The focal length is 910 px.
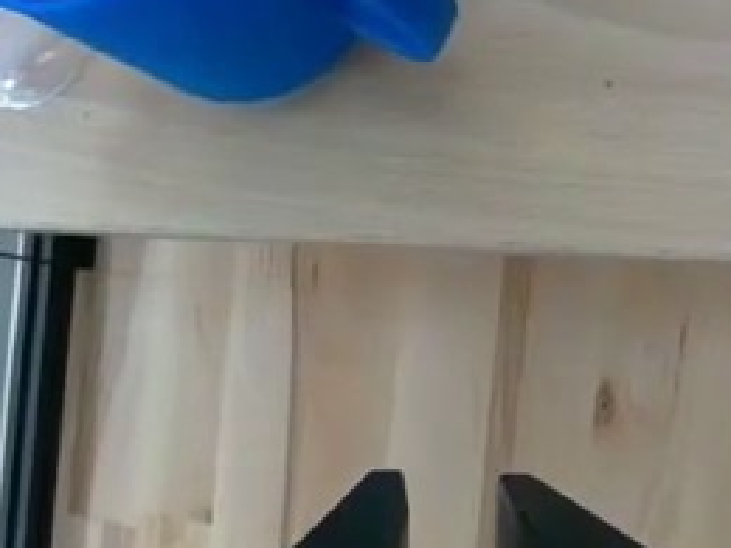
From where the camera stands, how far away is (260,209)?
0.270 m

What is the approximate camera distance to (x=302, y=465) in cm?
41.3

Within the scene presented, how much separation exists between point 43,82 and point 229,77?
0.110m

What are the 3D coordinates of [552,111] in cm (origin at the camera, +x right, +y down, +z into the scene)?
(4.8, -4.2, 24.1)

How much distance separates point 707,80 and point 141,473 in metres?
0.328

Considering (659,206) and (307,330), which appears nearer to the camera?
(659,206)

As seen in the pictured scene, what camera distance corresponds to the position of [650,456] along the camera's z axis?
354 mm

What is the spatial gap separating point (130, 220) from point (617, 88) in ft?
0.493

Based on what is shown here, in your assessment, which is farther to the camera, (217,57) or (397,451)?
(397,451)

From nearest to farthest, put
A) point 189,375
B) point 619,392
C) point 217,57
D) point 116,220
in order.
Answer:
point 217,57 → point 116,220 → point 619,392 → point 189,375

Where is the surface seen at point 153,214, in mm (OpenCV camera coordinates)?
(-66, -18, 285)

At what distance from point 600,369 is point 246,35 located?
218 millimetres

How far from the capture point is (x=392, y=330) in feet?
1.323

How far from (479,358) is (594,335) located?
4.9cm

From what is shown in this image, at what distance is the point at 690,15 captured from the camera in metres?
0.230

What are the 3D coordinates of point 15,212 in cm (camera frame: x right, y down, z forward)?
(-11.7, -2.0, 30.6)

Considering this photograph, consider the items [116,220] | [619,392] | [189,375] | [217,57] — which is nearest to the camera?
[217,57]

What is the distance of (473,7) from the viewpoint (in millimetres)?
252

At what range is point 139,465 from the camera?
0.448 m

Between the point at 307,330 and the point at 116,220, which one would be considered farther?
the point at 307,330

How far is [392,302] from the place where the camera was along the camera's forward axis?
40.5 cm

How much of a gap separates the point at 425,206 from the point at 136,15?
3.70 inches

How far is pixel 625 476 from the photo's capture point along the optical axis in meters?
0.357
